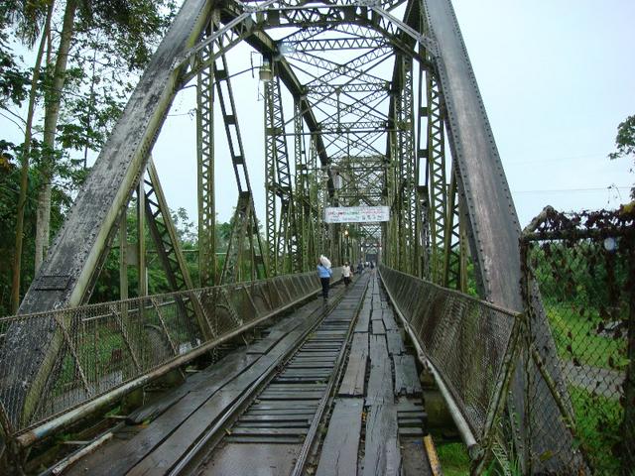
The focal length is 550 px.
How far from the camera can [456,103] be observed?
24.6 feet

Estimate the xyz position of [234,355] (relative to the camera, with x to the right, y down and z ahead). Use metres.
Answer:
(-1.46, 2.07, 9.67)

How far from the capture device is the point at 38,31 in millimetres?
9617

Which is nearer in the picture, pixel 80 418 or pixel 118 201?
pixel 80 418

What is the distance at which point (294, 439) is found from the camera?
204 inches

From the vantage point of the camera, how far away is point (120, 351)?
227 inches

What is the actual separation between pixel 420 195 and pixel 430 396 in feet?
25.7

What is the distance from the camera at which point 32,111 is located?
923 cm

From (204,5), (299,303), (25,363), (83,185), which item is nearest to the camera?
(25,363)

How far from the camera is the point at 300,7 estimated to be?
11078 mm

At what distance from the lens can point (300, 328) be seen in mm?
13062

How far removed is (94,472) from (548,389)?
3458mm

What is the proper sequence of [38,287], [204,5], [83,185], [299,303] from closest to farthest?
[38,287]
[83,185]
[204,5]
[299,303]

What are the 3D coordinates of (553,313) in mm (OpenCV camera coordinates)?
(2009, 647, 4691)

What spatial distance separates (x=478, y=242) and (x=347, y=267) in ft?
86.2

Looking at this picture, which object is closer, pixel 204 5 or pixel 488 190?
pixel 488 190

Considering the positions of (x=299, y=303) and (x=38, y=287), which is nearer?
(x=38, y=287)

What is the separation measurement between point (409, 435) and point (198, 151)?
295 inches

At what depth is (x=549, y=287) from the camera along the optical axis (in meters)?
4.13

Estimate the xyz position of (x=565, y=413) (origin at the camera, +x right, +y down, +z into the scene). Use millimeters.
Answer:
(1554, 1100, 3455)

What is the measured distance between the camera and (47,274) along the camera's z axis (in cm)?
574

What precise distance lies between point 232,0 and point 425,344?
7530mm

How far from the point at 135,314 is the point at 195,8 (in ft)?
20.4
